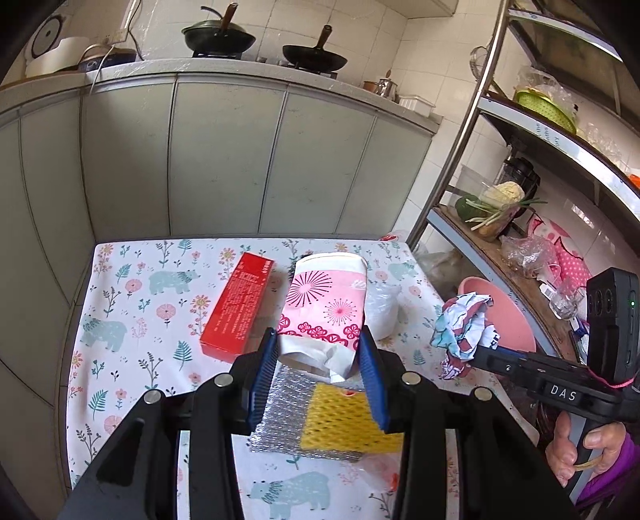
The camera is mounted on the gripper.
Of pixel (432, 314) and pixel (457, 202), the shallower in depth is pixel (432, 314).
A straight line from pixel (266, 262) to pixel (413, 268) would be 0.260 metres long.
Measured point to point, pixel (314, 96) and pixel (432, 314) are 0.842 metres apart.
